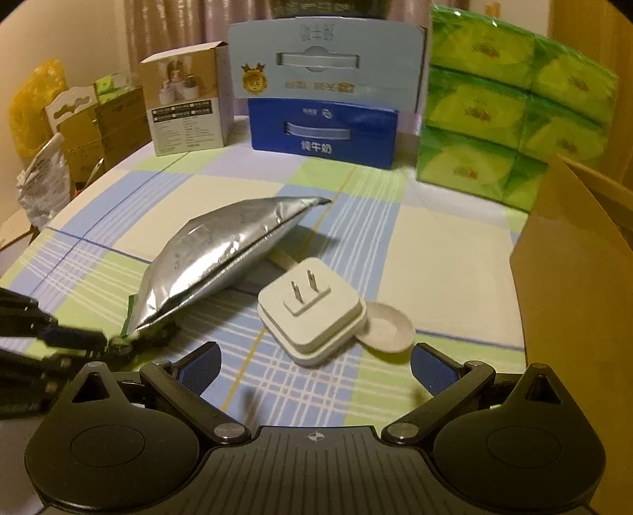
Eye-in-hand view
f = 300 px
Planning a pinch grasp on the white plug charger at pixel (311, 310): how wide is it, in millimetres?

~60 mm

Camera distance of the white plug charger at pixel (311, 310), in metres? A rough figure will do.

~0.19 m

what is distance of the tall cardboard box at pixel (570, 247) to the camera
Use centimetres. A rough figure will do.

~15 cm

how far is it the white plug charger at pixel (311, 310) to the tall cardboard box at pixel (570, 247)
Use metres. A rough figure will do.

~0.19 m

